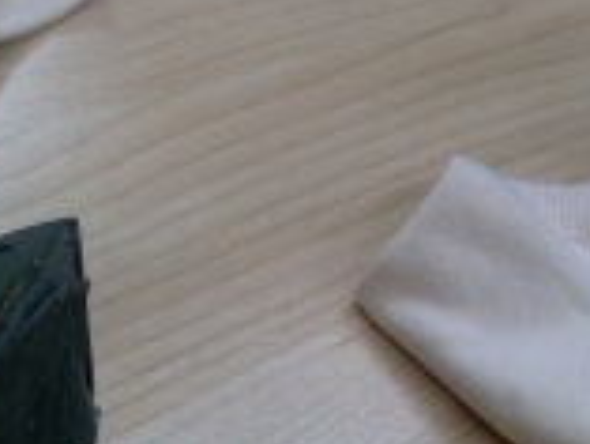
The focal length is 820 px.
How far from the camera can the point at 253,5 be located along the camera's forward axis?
0.766 feet

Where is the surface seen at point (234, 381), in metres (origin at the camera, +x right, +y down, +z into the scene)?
(-0.011, 0.029, 0.148)

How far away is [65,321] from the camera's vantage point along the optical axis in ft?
0.29

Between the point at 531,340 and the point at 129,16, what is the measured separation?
0.13 meters

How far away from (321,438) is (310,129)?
8.4 cm

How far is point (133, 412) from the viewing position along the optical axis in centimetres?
14.0

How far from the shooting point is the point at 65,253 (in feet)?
0.30

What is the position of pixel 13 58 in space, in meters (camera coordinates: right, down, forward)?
(-0.067, -0.039, 0.198)

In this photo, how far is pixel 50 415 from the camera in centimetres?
8.6

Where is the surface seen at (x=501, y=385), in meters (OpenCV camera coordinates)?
(0.038, 0.030, 0.147)

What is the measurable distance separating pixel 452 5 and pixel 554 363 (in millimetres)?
141

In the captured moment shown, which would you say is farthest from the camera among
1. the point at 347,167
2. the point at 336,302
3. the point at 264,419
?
the point at 347,167

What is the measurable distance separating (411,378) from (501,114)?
0.309 ft

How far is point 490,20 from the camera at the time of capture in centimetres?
25.4

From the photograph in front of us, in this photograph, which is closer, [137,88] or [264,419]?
[264,419]

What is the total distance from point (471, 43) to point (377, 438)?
5.49 inches

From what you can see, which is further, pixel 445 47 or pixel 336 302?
pixel 445 47

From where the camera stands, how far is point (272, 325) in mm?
158

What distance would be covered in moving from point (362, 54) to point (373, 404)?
0.11 meters

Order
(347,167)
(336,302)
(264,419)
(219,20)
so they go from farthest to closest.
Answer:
(219,20)
(347,167)
(336,302)
(264,419)

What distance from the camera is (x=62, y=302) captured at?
87mm

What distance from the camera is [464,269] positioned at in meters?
0.16

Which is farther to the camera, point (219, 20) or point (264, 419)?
point (219, 20)
